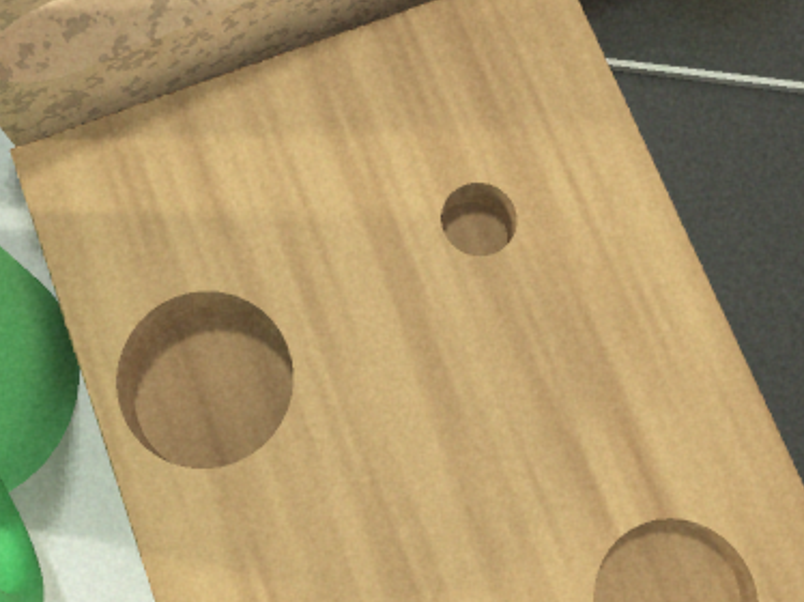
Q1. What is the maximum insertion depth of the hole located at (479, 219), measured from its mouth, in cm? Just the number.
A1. 2

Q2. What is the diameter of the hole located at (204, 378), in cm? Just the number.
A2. 4

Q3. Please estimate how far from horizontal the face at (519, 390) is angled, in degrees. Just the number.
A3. 0

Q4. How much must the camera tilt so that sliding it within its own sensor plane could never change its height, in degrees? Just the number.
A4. 11

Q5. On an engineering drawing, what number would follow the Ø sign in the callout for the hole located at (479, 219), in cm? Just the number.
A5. 2

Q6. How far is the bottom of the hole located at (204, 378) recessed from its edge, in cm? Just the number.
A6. 3

